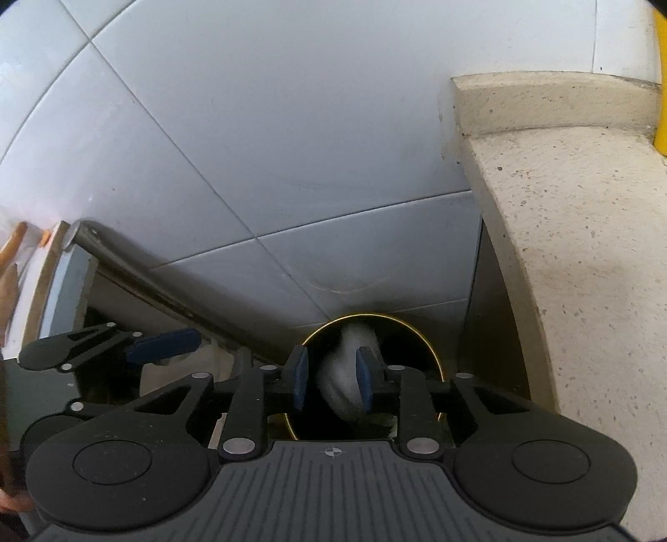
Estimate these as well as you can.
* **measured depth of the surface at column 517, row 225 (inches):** 5.4
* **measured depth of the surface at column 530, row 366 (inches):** 5.1
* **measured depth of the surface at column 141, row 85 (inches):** 5.9
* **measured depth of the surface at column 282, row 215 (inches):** 10.9
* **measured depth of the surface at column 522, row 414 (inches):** 2.4
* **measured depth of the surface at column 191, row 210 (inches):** 10.3
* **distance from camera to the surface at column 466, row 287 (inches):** 15.2
